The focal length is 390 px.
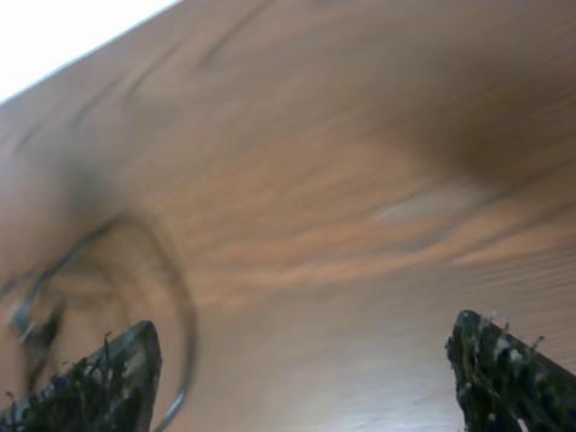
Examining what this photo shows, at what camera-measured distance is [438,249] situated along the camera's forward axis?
259 mm

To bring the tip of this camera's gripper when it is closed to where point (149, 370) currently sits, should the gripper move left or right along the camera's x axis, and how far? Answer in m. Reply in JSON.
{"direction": "left", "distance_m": 0.034}

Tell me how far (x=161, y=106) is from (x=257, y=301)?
239mm

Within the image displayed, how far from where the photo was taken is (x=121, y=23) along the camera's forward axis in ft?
1.526

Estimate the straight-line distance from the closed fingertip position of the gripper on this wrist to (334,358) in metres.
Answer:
0.194

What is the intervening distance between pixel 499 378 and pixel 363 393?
0.206 meters

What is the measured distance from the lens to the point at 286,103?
342 mm

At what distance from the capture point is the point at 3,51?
19.09 inches

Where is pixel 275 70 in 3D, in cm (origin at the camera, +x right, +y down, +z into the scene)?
(-1.1, -13.4, 35.6)

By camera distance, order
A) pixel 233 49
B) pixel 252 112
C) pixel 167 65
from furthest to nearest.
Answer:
pixel 167 65 > pixel 233 49 > pixel 252 112

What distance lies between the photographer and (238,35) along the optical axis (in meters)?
0.388

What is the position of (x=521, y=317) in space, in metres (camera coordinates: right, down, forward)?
(0.140, 0.061, 0.229)

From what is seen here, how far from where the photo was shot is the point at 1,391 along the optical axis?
43.0 centimetres

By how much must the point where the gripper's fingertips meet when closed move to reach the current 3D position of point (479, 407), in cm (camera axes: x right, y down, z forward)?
(4.0, 0.7, -1.1)

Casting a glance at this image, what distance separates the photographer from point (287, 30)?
1.182 feet

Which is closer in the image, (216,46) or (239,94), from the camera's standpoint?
(239,94)

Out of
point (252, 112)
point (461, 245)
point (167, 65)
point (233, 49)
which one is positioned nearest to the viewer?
point (461, 245)

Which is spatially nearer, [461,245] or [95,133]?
[461,245]

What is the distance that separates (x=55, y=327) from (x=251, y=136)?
0.291 m

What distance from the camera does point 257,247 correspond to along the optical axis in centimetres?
32.2

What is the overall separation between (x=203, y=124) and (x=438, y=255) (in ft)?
0.818

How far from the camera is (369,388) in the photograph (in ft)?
0.850

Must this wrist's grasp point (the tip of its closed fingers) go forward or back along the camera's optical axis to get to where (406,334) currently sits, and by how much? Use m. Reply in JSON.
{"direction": "forward", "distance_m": 0.161}

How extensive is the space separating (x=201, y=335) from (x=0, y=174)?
40.9 centimetres

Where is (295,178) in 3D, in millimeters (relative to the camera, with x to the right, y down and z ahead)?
(7, -31, 320)

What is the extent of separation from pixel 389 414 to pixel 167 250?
0.765 feet

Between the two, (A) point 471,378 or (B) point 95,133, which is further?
(B) point 95,133
